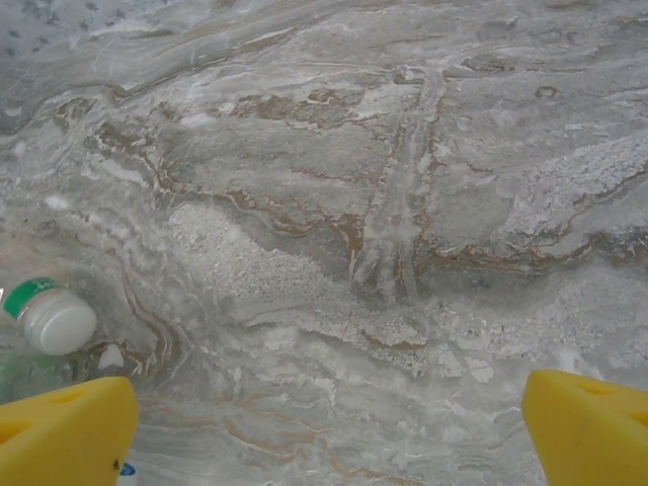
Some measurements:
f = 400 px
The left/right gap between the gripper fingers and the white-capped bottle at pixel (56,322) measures 18.2 cm left.
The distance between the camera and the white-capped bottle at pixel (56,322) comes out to 26.4 cm.
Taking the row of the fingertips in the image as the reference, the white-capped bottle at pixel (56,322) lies above it.
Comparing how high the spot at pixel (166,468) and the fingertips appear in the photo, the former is lower.
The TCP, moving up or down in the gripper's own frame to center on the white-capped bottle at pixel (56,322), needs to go 8.9 cm down.
